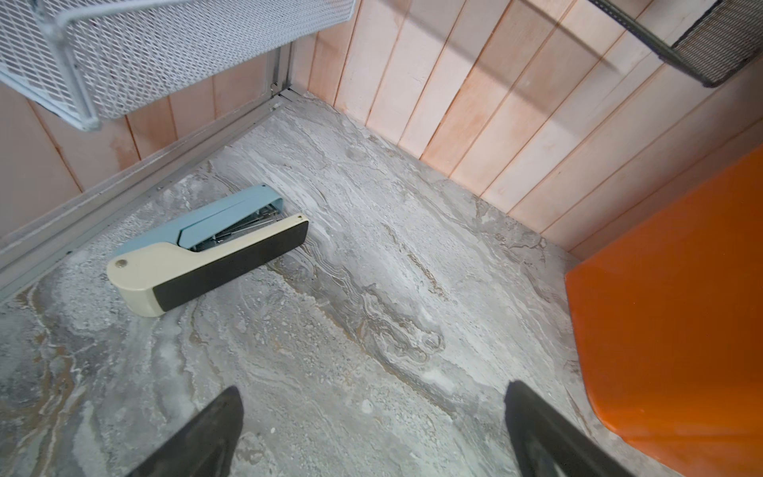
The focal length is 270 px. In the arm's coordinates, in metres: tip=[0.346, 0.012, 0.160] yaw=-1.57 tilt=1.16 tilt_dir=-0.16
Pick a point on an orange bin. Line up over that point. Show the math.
Orange bin: pixel (666, 295)
Where the gripper would land: (301, 440)
Offset right in the picture ≈ 0.366 m
Offset up in the picture ≈ 0.126 m
Picture right, in the arm's axes = (cos(yaw), sin(yaw)) = (cos(-1.57), sin(-1.57)) = (0.001, -1.000)
Picture up, in the arm's axes = (-sin(yaw), cos(yaw)) = (1.000, 0.001)
Move = offset right * picture right + offset up * picture up = 0.366 * (0.001, -1.000) + 0.126 * (1.000, 0.001) = (0.126, -0.366) m
Target = tip + move = (0.346, 0.012) + (0.126, -0.366) = (0.472, -0.354) m
Length of the move = sqrt(0.126^2 + (-0.366)^2) = 0.387 m
Lined up already (within 0.02 m)? 0.387 >= 0.02, so no
